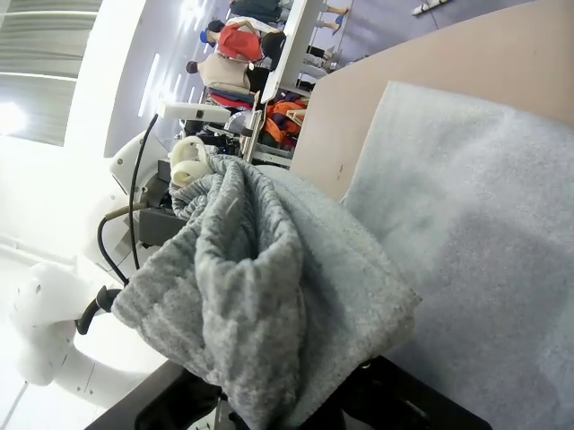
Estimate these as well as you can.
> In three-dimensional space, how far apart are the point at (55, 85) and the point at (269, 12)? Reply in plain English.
It comes to 9.7 feet.
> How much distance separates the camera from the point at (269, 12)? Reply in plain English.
The point at (269, 12) sits about 11.3 feet away.
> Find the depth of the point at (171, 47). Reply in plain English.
About 15.6 feet from the camera.
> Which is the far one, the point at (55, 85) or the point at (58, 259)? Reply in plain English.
The point at (58, 259), by depth.
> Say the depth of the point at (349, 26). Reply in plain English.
10.8 feet.
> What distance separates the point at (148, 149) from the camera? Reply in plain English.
It's about 1.1 feet away.
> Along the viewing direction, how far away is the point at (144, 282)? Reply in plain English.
Maybe 0.3 feet.
